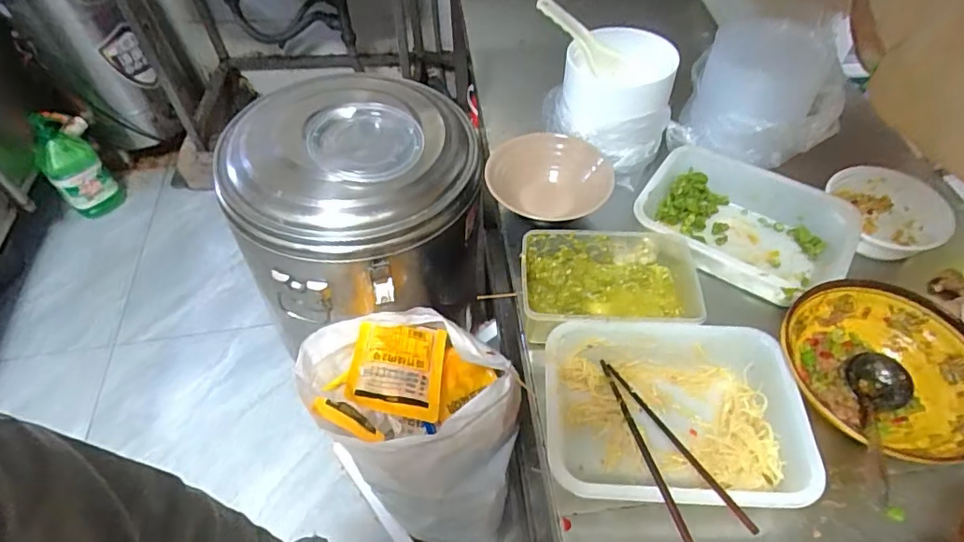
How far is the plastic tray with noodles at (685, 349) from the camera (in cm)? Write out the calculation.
Endpoints: (546, 410), (811, 423)
Actual size ~ 30.4 cm
Size in the image = sqrt((811 - 546)**2 + (423 - 410)**2) = 265 px
Focal length ~ 540 px
Depth = focal length * actual size / size in the image = 540 * 30.4 / 265 = 61.9 cm
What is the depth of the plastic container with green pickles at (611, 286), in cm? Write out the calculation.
Endpoints: (518, 295), (696, 270)
Actual size ~ 24.3 cm
Size in the image = sqrt((696 - 518)**2 + (295 - 270)**2) = 180 px
Depth = focal length * actual size / size in the image = 540 * 24.3 / 180 = 72.9 cm
